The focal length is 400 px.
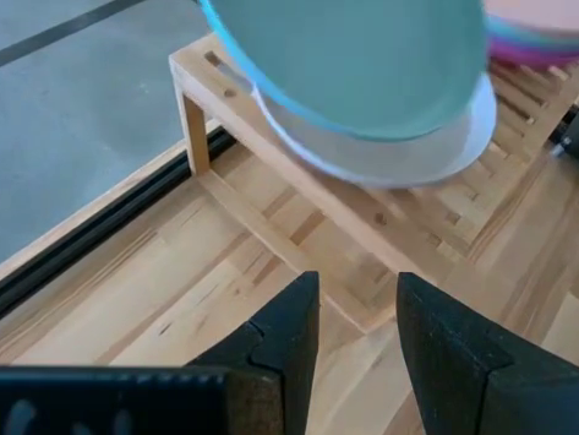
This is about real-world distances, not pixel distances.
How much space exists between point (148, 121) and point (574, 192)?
4.585ft

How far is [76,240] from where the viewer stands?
394 millimetres

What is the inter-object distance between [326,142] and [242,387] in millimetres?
235

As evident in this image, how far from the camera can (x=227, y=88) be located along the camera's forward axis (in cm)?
29.6

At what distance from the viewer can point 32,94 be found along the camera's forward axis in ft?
5.011

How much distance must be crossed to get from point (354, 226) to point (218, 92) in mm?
138

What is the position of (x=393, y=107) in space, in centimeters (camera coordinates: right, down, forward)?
(6.0, -6.3, 22.2)

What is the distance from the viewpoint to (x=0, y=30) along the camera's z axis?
5.452ft

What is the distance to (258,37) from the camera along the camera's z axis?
0.669 ft

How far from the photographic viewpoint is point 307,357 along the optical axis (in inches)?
3.10

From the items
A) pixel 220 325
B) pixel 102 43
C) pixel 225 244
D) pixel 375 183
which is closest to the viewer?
pixel 375 183

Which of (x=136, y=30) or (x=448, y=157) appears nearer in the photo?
(x=448, y=157)

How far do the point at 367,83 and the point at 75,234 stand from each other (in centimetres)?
31.3

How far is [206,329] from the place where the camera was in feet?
1.245

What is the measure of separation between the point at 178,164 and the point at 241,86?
171 millimetres

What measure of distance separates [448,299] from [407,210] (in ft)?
0.610

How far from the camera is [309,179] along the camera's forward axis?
0.888 feet

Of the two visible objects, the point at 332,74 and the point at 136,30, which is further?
the point at 136,30

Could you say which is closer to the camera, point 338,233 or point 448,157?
point 448,157

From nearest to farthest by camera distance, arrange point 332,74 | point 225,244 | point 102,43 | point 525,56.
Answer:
point 332,74 → point 525,56 → point 225,244 → point 102,43

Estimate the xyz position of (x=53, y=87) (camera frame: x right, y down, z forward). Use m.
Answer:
(-0.871, -0.482, 1.555)

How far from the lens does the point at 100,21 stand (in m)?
1.745

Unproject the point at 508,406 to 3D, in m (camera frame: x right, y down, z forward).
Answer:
(0.030, 0.026, 0.052)
